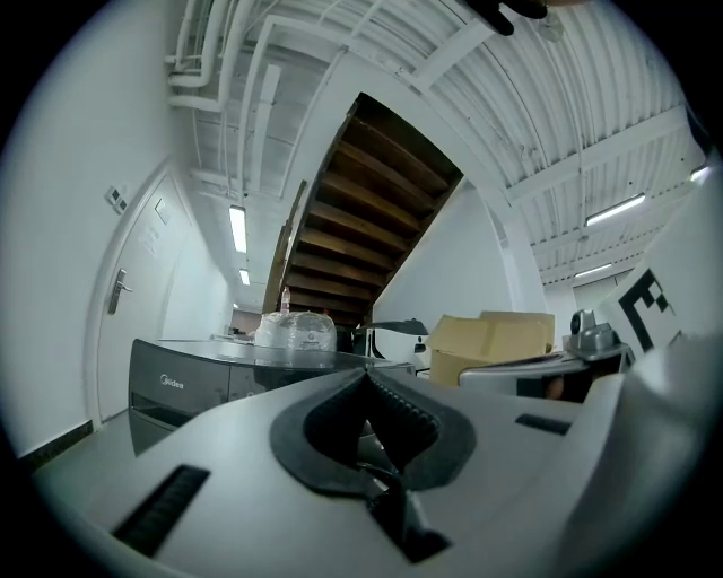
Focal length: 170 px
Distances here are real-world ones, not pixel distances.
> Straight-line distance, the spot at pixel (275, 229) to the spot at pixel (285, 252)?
79.7 cm.
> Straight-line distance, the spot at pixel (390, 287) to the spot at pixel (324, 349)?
136.9 cm.
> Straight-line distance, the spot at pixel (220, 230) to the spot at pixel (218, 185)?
129.1 cm.
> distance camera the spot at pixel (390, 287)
225.5 cm.
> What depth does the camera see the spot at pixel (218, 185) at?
141.9 cm.
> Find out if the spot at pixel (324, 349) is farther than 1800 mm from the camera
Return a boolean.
False
